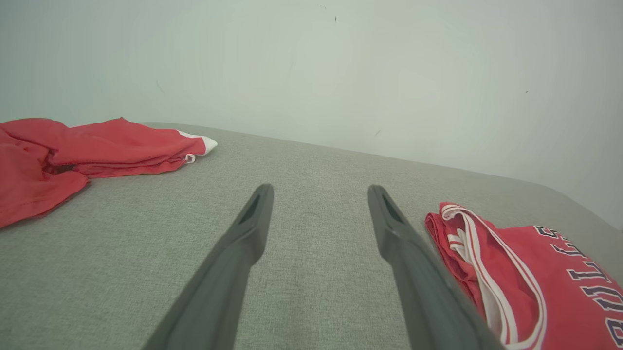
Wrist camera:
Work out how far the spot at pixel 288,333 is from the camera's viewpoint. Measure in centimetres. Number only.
17.4

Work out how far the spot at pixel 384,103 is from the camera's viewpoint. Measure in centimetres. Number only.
62.6

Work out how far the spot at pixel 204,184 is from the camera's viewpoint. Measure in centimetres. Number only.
28.9

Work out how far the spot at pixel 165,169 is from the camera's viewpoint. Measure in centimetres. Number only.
29.6

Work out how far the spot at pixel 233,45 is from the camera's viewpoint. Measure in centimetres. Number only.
54.4

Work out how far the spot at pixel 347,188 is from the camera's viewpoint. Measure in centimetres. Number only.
33.8

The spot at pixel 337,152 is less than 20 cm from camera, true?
No.

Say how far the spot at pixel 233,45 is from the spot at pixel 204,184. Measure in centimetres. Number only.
41.8

